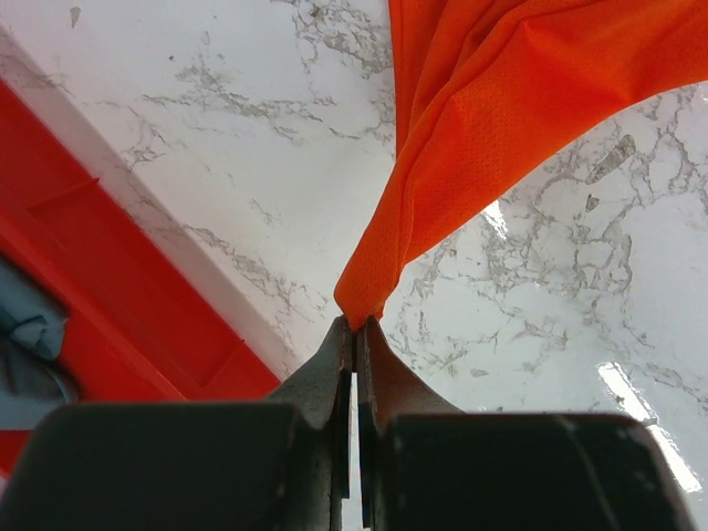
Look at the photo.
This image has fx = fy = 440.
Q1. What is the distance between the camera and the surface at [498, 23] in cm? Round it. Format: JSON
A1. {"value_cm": 17}

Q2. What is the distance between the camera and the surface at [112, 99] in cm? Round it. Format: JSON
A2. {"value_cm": 26}

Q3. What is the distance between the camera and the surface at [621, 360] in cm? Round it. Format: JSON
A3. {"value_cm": 25}

